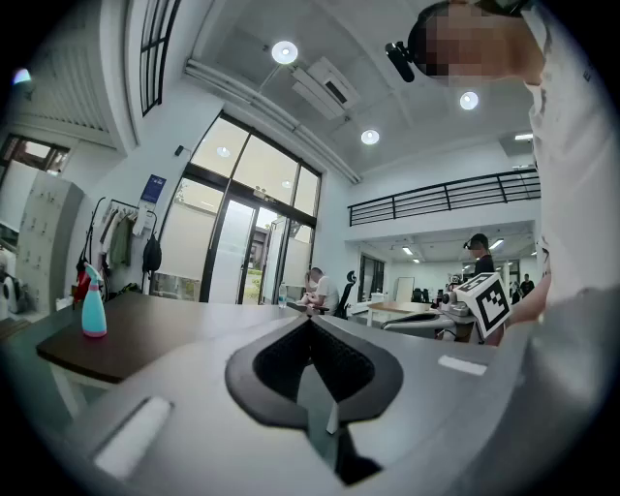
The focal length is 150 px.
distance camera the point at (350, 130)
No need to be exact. 13 feet
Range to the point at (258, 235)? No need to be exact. 11 feet
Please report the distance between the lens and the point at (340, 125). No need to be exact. 12 feet
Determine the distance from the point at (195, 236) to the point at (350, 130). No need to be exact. 17 feet
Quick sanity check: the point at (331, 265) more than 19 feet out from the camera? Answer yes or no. No
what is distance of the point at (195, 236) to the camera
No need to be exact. 7 feet
